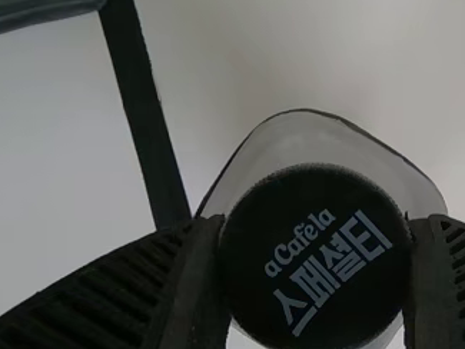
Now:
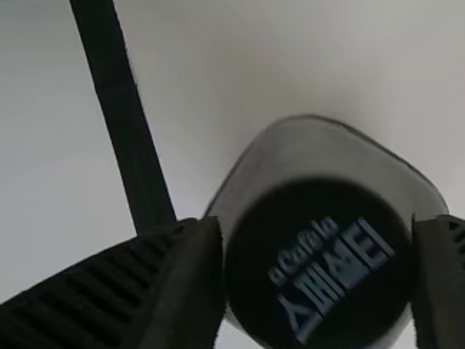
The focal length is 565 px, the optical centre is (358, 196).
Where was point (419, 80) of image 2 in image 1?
[413, 101]
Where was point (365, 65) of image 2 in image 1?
[364, 86]
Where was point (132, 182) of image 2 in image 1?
[154, 187]
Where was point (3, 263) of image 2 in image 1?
[38, 259]
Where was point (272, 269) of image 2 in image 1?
moved
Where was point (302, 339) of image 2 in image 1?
moved
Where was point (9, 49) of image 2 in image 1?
[47, 67]
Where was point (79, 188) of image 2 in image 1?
[107, 192]
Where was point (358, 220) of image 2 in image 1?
moved
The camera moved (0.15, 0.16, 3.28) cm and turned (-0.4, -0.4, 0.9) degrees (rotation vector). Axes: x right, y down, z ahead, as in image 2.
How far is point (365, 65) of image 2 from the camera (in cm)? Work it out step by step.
Same point in image 1: (364, 86)
Lens distortion: small
Without the rotation = (364, 86) rotated by (0.4, 0.4, -0.9) degrees = (366, 82)
Parallax in y = 82 - 65 = 17 px
Pixels from centre = 82 - 196 = -114 px
Depth = (focal length * move down - pixels from centre * move ahead) / parallax = (565 * 0.16 - (-114) * 3.28) / 17 = (90.4 - (-373.92)) / 17 = 464.32 / 17 = 27.3 cm
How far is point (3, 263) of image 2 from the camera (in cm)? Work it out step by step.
Same point in image 1: (38, 259)
Lens distortion: too large to triangulate
Estimated depth ~ 26.3 cm
